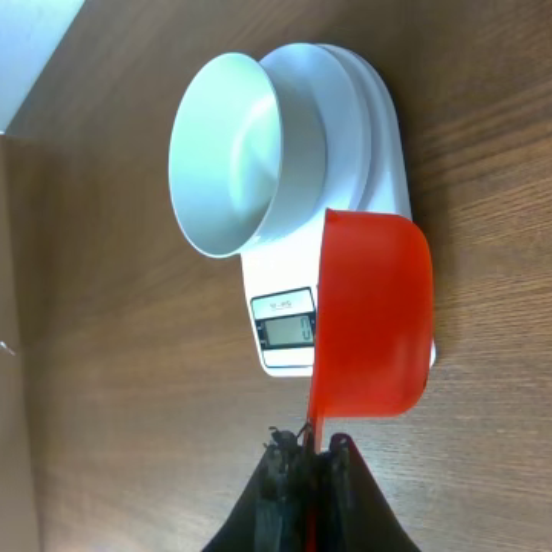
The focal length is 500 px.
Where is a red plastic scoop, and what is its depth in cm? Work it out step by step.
Position in the image: (374, 330)
Endpoints: (367, 415), (383, 215)
Size in pixels = √((383 - 367)² + (415 - 215)²) = 201 px
Real size ≈ 4.2 cm
Distance = focal length · real size / size in pixels = 500 · 4.2 / 201 = 10.4 cm
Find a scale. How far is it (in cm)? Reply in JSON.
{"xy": [330, 75], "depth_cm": 29.6}
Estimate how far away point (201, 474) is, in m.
0.487
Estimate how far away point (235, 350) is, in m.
0.439
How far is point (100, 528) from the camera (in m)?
0.676
